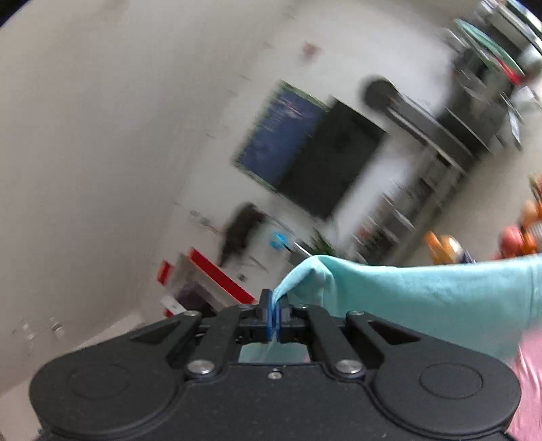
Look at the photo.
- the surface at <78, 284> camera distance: 2.07 m.
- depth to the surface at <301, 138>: 2.43 m.
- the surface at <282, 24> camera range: 2.14 m.
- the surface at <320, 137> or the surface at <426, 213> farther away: The surface at <320, 137>.
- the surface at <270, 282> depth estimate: 2.93 m.
